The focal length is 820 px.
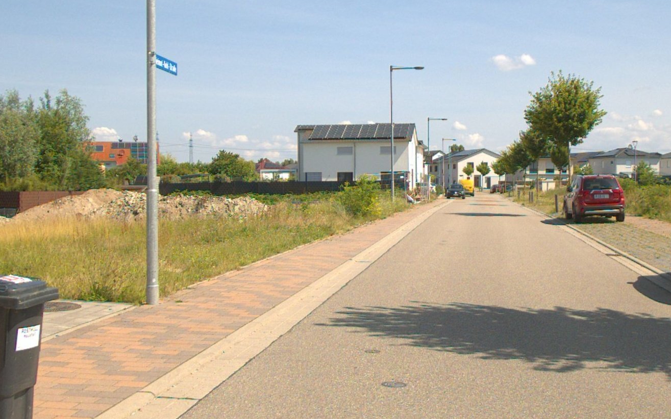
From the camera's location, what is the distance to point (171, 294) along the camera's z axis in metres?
10.9

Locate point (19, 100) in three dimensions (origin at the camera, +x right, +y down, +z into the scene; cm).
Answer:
(-2387, -787, 6293)

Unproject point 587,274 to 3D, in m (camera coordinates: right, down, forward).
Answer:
(4.30, 1.06, 13.98)

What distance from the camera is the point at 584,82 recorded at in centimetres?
3476

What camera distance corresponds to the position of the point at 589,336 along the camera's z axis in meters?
8.47

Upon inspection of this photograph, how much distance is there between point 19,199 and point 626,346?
5737cm

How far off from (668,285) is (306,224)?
45.2 feet

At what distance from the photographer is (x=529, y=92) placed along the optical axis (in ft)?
118

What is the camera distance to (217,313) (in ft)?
31.3

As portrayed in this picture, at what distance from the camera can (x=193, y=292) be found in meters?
11.2

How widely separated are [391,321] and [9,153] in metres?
59.2

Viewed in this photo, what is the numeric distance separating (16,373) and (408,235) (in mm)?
19343

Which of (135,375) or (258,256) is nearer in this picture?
(135,375)

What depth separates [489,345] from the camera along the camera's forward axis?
314 inches

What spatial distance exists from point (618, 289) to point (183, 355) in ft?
24.3

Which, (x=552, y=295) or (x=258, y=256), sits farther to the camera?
(x=258, y=256)

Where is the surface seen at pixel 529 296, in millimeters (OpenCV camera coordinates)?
(2690, 1144, 11343)

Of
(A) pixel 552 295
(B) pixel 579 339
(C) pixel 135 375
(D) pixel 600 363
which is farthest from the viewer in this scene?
(A) pixel 552 295

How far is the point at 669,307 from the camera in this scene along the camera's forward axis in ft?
34.3

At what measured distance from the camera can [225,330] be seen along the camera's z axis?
8476 mm

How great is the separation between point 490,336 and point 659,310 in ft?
10.1

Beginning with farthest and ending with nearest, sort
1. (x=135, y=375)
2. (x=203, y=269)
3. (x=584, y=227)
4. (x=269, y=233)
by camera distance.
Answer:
1. (x=584, y=227)
2. (x=269, y=233)
3. (x=203, y=269)
4. (x=135, y=375)

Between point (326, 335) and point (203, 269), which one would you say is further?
point (203, 269)
